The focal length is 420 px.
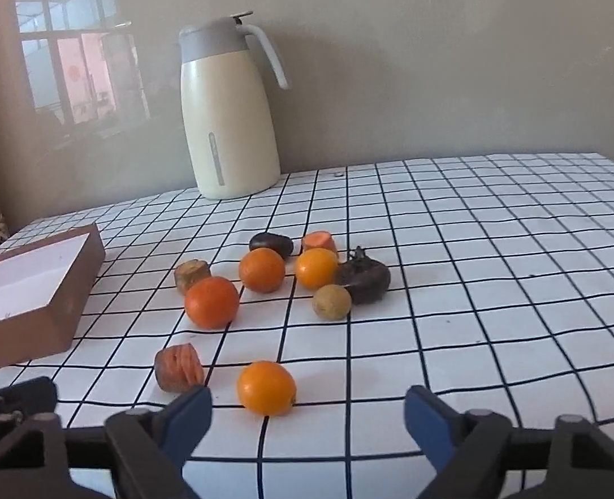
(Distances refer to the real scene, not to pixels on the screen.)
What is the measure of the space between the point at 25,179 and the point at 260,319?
0.737m

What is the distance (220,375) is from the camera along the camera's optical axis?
26.5 centimetres

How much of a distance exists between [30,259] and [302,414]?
1.445ft

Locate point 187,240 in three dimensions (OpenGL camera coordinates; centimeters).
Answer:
(-14.4, 1.3, -49.8)

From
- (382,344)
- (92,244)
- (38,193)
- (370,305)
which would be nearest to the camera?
(382,344)

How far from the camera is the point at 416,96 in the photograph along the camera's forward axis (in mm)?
638

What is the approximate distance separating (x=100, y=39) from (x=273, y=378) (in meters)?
0.706

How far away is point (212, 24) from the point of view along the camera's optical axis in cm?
51.7

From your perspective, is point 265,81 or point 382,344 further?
point 265,81

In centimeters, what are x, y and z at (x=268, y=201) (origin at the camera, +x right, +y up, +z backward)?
(-5.3, 6.6, -57.4)

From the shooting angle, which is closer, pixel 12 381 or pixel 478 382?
pixel 478 382

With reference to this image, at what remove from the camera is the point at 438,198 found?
50.0 centimetres

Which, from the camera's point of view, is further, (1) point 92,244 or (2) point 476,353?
(1) point 92,244

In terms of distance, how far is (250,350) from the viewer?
28.6 centimetres

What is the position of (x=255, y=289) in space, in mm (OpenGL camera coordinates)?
(-43, -33, -349)

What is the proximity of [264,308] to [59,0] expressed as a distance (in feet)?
2.405

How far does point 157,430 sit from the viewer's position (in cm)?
8.9

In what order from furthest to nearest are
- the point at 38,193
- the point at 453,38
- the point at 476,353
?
the point at 38,193 → the point at 453,38 → the point at 476,353

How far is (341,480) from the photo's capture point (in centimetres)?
18.8

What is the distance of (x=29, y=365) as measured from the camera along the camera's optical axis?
30.2 centimetres

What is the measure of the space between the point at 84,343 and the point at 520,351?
0.341m

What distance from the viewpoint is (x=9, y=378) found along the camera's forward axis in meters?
0.287

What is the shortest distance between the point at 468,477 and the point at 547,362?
204mm
